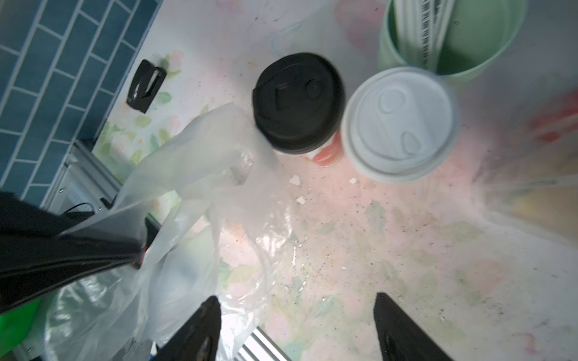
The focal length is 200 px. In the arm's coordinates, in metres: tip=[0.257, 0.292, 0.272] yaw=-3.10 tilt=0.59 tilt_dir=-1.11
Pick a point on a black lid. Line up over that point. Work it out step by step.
Black lid: at (298, 92)
Going straight down, the gripper lands at: (333, 230)
Offset right in the image ≈ -0.017 m
Offset up in the image ≈ 0.136 m
Image right, in the arm's axes = (cos(yaw), sin(yaw)) = (cos(-3.10), sin(-3.10)) = (-0.999, -0.042)
Image up, in the arm's axes = (-sin(yaw), cos(yaw)) = (0.042, -0.999)
Move = offset right × image right + offset up × image up = -0.017 × (-0.999, -0.042) + 0.136 × (0.042, -0.999) = (0.023, -0.135) m
New position = tip + move = (0.257, 0.292) + (0.023, -0.135) = (0.280, 0.157) m
Distance to move = √(0.023² + (-0.135)²) = 0.137 m
Lined up already (within 0.02 m)? 0.137 ≥ 0.02, so no
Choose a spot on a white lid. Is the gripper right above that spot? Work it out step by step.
White lid: at (400, 127)
Going straight down, the gripper lands at: (333, 230)
Offset right in the image ≈ 0.065 m
Offset up in the image ≈ 0.100 m
Image right, in the arm's axes = (cos(yaw), sin(yaw)) = (cos(-3.10), sin(-3.10)) = (-0.999, -0.042)
Image up, in the arm's axes = (-sin(yaw), cos(yaw)) = (0.042, -0.999)
Move = offset right × image right + offset up × image up = 0.065 × (-0.999, -0.042) + 0.100 × (0.042, -0.999) = (-0.061, -0.103) m
New position = tip + move = (0.257, 0.292) + (-0.061, -0.103) = (0.196, 0.189) m
Distance to move = √((-0.061)² + (-0.103)²) = 0.120 m
Lined up (within 0.02 m)? 0.120 ≥ 0.02, so no
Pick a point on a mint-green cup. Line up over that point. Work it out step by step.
Mint-green cup: at (486, 23)
Going straight down, the gripper lands at: (333, 230)
Offset right in the image ≈ 0.158 m
Offset up in the image ≈ 0.211 m
Image right, in the arm's axes = (cos(yaw), sin(yaw)) = (cos(-3.10), sin(-3.10)) = (-0.999, -0.042)
Image up, in the arm's axes = (-sin(yaw), cos(yaw)) = (0.042, -0.999)
Move = offset right × image right + offset up × image up = 0.158 × (-0.999, -0.042) + 0.211 × (0.042, -0.999) = (-0.149, -0.217) m
New position = tip + move = (0.257, 0.292) + (-0.149, -0.217) = (0.108, 0.075) m
Distance to move = √((-0.149)² + (-0.217)²) = 0.263 m
Lined up already (within 0.02 m)? 0.263 ≥ 0.02, so no
